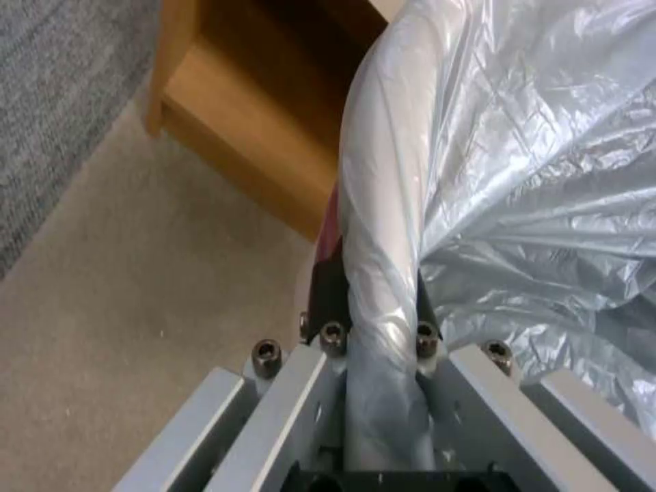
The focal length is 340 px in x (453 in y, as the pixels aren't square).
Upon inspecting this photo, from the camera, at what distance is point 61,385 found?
310mm

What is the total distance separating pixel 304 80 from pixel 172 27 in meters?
0.211

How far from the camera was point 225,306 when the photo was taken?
41.1 cm

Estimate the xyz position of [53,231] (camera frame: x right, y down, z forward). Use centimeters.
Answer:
(-28.2, -1.1, 33.9)

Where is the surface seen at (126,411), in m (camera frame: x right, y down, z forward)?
(-0.202, 0.124, 0.331)

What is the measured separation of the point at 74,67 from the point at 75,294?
21.0cm

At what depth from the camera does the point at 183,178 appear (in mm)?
425

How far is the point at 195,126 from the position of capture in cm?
39.1

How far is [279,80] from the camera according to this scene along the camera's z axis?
1.535ft

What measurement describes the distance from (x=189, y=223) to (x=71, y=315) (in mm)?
140

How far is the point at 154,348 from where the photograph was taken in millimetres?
359

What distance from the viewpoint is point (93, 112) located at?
1.280 ft

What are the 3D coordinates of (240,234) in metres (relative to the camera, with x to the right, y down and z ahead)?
(-0.118, -0.012, 0.447)

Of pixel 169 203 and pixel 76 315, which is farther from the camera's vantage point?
pixel 169 203

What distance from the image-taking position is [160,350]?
0.361 metres

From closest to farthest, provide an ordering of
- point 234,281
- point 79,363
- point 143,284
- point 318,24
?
point 79,363
point 143,284
point 234,281
point 318,24

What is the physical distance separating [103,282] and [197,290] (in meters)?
0.096

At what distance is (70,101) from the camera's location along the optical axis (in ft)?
1.247

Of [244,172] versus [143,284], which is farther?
[244,172]

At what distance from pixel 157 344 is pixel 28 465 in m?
0.122

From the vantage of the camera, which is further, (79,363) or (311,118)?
(311,118)

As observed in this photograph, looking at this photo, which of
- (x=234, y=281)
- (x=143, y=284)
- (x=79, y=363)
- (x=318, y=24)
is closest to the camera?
(x=79, y=363)
